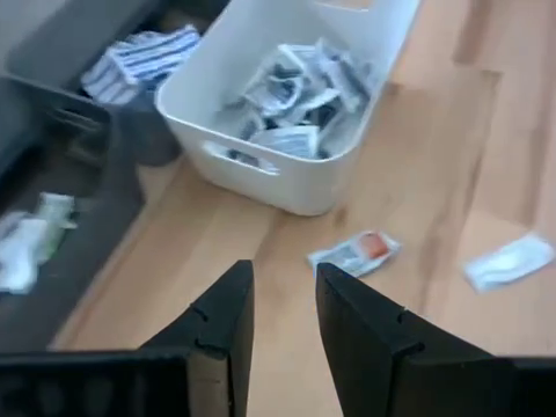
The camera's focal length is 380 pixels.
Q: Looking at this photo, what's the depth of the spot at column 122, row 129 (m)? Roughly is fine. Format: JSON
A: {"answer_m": 0.29}
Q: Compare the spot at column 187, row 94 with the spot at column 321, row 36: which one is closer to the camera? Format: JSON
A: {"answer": "spot at column 187, row 94"}
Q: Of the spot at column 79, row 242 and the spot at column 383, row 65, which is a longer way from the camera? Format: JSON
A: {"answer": "spot at column 383, row 65"}
